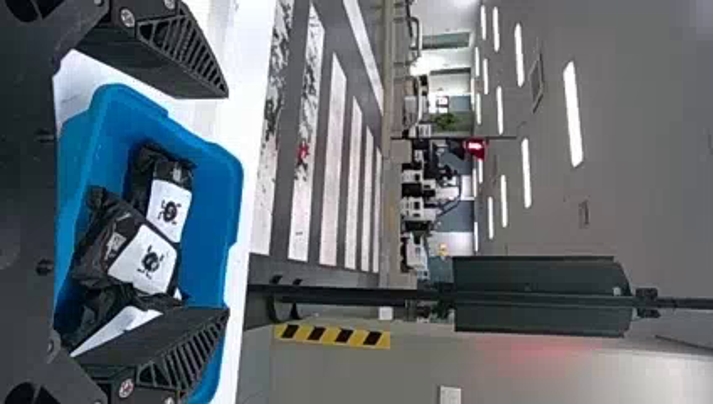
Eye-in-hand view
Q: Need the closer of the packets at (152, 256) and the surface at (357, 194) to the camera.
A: Looks like the packets at (152, 256).
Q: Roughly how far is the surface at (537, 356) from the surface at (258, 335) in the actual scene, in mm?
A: ~1671 millimetres
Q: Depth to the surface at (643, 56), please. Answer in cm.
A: I'd estimate 293.7 centimetres.
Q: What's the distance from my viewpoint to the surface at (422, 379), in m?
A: It's 2.213 metres away.
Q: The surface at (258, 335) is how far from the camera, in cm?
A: 224.0 centimetres.
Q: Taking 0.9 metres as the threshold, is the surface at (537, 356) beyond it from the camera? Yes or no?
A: Yes
